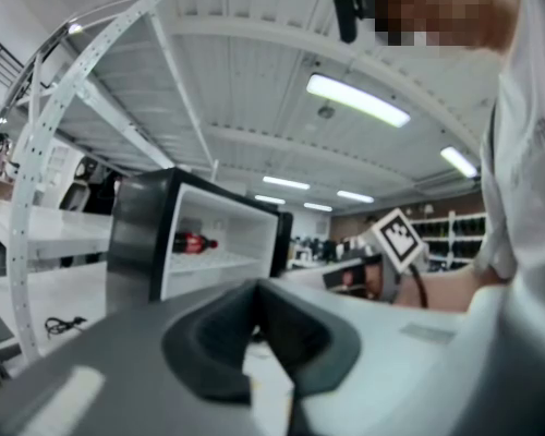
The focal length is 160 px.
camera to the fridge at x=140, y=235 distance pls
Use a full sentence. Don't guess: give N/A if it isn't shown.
The range from the camera to the fridge at x=140, y=235 is 23.9 cm.

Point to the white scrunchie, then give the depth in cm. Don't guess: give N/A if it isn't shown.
N/A

